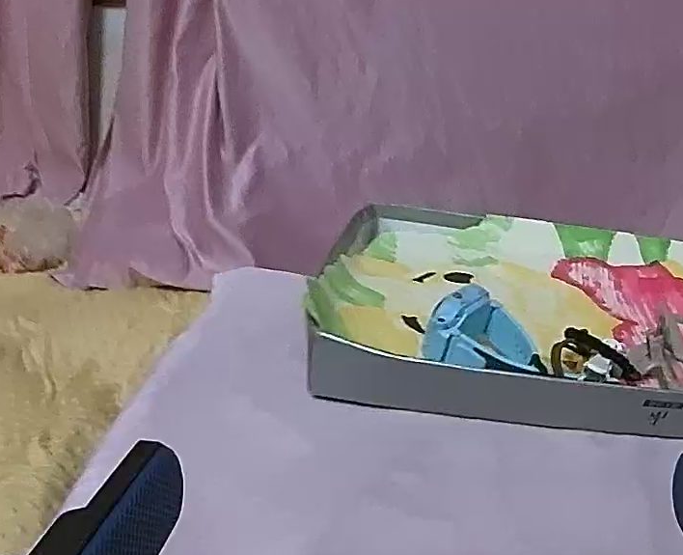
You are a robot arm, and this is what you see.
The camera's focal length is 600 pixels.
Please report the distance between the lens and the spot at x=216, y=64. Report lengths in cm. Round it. 100 centimeters
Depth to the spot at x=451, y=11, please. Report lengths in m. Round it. 0.99 meters
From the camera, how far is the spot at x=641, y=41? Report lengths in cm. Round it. 96 centimeters
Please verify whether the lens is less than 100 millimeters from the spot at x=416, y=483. no
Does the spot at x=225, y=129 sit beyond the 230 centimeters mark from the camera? no
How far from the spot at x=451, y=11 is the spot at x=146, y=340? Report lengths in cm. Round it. 76 centimeters
